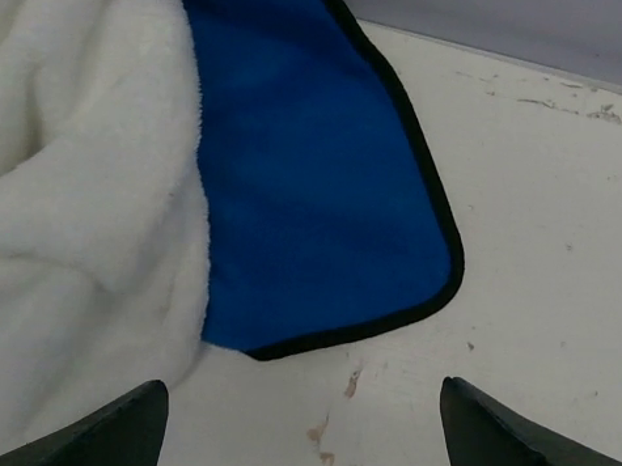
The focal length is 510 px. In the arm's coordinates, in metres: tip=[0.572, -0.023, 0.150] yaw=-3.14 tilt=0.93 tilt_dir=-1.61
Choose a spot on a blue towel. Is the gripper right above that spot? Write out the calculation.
Blue towel: at (338, 244)
Where the gripper would land: (301, 366)
Gap right in the image ~ 0.020 m
Gap up in the image ~ 0.066 m
Image right, in the arm's axes = (cos(yaw), sin(yaw)) = (cos(-3.14), sin(-3.14)) = (-1.000, -0.002)
Image up, in the arm's axes = (-sin(yaw), cos(yaw)) = (0.002, -1.000)
Move = gap right * image right + gap up * image up = 0.020 * (-1.000, -0.002) + 0.066 * (0.002, -1.000) = (-0.020, -0.066) m
New position = tip + move = (0.572, -0.023) + (-0.020, -0.066) = (0.552, -0.089) m
Length of the move = sqrt((-0.020)**2 + (-0.066)**2) = 0.069 m
Lined up (within 0.02 m)? 0.069 >= 0.02, so no
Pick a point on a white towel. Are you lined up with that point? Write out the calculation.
White towel: at (58, 220)
Where the gripper would land: (301, 366)
Gap right in the image ~ -0.106 m
Gap up in the image ~ 0.064 m
Image right, in the arm's axes = (cos(yaw), sin(yaw)) = (cos(-3.14), sin(-3.14)) = (-1.000, -0.002)
Image up, in the arm's axes = (-sin(yaw), cos(yaw)) = (0.002, -1.000)
Move = gap right * image right + gap up * image up = -0.106 * (-1.000, -0.002) + 0.064 * (0.002, -1.000) = (0.106, -0.064) m
New position = tip + move = (0.572, -0.023) + (0.106, -0.064) = (0.678, -0.087) m
Length of the move = sqrt(0.106**2 + (-0.064)**2) = 0.124 m
Lined up (within 0.02 m)? 0.124 >= 0.02, so no
